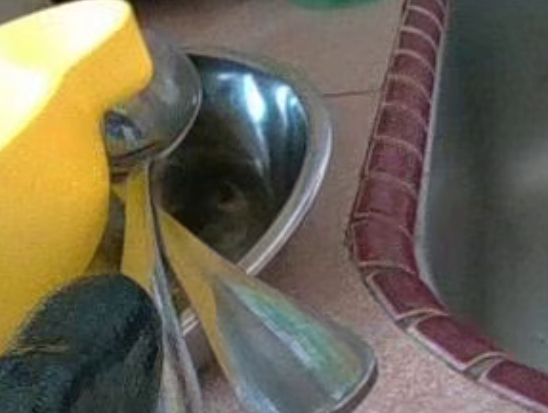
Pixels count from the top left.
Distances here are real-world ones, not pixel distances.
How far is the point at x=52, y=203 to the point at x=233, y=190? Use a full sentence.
The segment joining the point at x=52, y=203 and the point at x=233, y=190 has a length of 5.6 centimetres.
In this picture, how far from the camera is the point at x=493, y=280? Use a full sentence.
The camera is separated from the point at x=493, y=280 by 34.0 centimetres.
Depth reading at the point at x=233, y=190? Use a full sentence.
The depth at the point at x=233, y=190 is 20.6 centimetres.
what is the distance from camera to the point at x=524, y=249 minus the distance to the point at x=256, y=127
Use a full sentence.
From the viewpoint, the point at x=524, y=249 is farther than the point at x=256, y=127 by approximately 16.1 centimetres.
